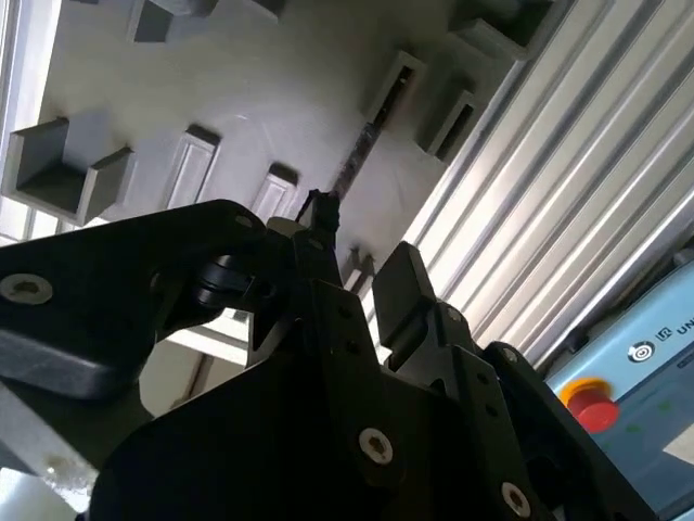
Q: what is distance of the ram seen at (x=358, y=163) to the camera
Round it.
A: 24 centimeters
Q: What's the camera depth reading for the spot at pixel (x=272, y=413)? Round it.
A: 7 centimeters
Q: Which is closer to the camera if you compare the spot at pixel (x=208, y=84) and the spot at pixel (x=245, y=297)?
A: The spot at pixel (x=245, y=297)
Q: What's the depth of the spot at pixel (x=133, y=418) in this frame? Round it.
A: 7 centimeters
Q: Is the spot at pixel (x=288, y=22) nearer than 10 centimeters to the camera or not?
A: No
Q: Which one is closer to the lens, the spot at pixel (x=461, y=32) or the spot at pixel (x=319, y=169), in this image?
A: The spot at pixel (x=461, y=32)
